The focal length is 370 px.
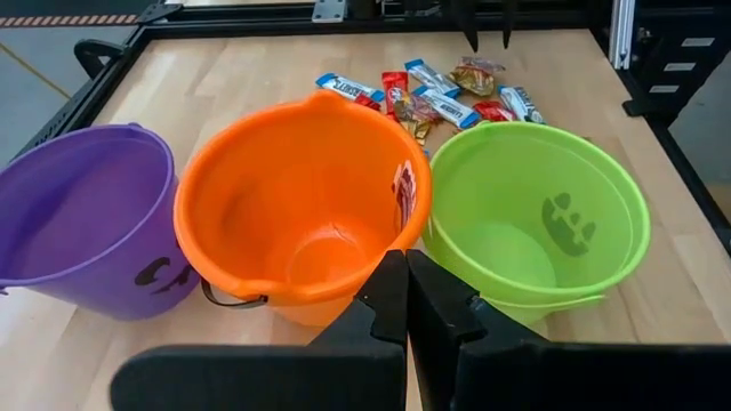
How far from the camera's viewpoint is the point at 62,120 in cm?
48.3

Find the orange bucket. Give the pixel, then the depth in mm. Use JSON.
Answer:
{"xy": [304, 211], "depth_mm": 357}

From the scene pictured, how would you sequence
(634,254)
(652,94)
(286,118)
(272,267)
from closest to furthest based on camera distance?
(634,254) < (286,118) < (272,267) < (652,94)

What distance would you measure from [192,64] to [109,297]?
0.424m

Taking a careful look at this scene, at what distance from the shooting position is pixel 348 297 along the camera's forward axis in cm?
22.6

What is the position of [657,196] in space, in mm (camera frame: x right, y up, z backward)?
(305, 13, -387)

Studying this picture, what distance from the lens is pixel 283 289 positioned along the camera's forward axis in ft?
0.630

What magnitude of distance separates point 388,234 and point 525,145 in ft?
0.453

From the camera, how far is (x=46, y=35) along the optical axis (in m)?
2.472

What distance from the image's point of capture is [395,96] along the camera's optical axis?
1.603 feet

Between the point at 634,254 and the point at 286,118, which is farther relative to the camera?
the point at 286,118

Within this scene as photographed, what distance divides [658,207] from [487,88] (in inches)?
9.65

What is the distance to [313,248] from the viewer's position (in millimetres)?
360

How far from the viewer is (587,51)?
548 millimetres

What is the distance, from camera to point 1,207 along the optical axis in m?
0.284

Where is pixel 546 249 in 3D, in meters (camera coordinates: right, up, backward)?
(0.167, -0.038, -0.345)

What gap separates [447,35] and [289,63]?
255mm

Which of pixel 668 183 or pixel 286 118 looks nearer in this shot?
pixel 286 118
